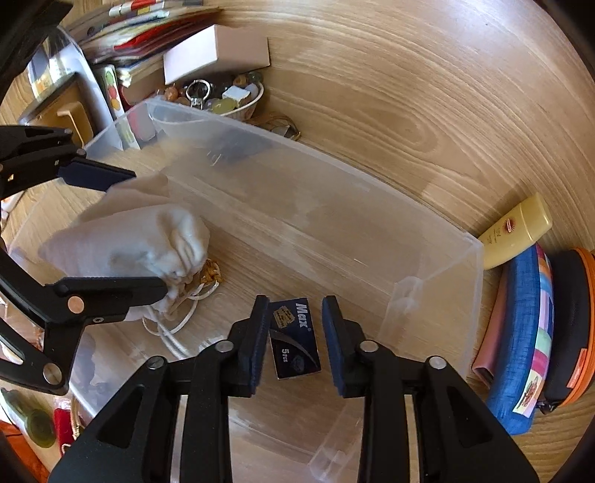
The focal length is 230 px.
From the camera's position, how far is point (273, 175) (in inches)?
5.41

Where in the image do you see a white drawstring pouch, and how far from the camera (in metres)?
[126, 245], 0.089 metres

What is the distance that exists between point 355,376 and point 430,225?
0.086m

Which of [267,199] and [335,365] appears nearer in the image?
[335,365]

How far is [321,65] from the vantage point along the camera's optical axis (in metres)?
0.158

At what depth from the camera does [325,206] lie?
138 millimetres

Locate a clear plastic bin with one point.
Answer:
(439, 230)

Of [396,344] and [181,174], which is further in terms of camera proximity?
[181,174]

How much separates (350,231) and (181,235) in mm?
102

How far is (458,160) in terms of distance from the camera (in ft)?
0.532

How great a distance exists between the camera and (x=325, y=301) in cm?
11.5

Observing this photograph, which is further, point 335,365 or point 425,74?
point 425,74

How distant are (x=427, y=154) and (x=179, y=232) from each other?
21.3 cm

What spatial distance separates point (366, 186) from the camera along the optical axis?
110 millimetres

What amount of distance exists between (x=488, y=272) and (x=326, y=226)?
0.663 ft

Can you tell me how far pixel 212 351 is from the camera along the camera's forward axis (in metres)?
0.073

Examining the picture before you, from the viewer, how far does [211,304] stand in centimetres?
14.4

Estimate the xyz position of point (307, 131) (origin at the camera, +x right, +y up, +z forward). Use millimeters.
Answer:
(15, 123, 223)

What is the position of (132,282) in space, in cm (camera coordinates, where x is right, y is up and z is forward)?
(-7.4, -1.6, 8.6)
